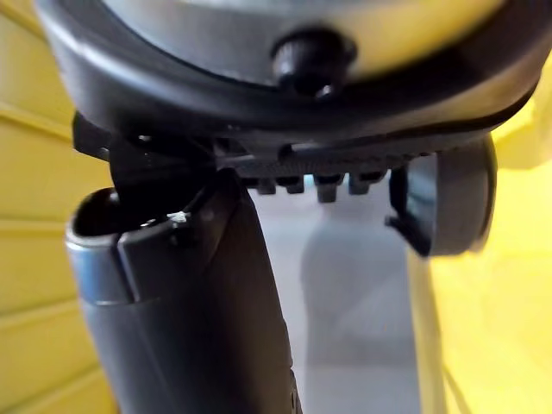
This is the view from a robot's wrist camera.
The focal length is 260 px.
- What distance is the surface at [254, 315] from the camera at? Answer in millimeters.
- Roughly 77 mm.
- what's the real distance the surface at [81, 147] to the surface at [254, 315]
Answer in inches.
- My estimate is 2.7 in.
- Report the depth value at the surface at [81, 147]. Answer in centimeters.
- I'd say 7.5 cm.
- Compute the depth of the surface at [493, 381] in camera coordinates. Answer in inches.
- Its depth is about 6.6 in.
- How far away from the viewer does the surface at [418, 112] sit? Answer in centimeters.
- Somewhere near 5.6 cm.
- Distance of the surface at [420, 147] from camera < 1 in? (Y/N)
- N
